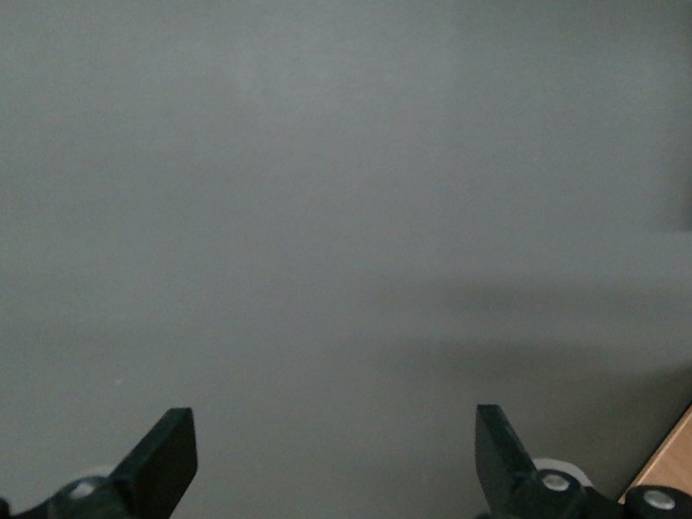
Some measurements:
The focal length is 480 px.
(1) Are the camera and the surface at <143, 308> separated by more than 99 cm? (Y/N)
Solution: N.
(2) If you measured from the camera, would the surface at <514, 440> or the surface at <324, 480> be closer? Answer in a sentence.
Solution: Between the surface at <514, 440> and the surface at <324, 480>, the one that comes first in depth is the surface at <514, 440>.
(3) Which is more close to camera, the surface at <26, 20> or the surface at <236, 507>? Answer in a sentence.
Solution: The nearer to the camera, of the surface at <26, 20> and the surface at <236, 507>, is the surface at <26, 20>.
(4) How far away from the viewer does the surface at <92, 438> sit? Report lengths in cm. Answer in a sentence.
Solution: The distance from the camera to the surface at <92, 438> is 61.0 cm.
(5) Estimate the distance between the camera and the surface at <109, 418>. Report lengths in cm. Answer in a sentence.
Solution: The distance between the camera and the surface at <109, 418> comes out to 60.1 cm.
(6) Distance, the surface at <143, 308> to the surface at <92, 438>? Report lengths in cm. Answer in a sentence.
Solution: The surface at <143, 308> and the surface at <92, 438> are 19.1 cm apart.
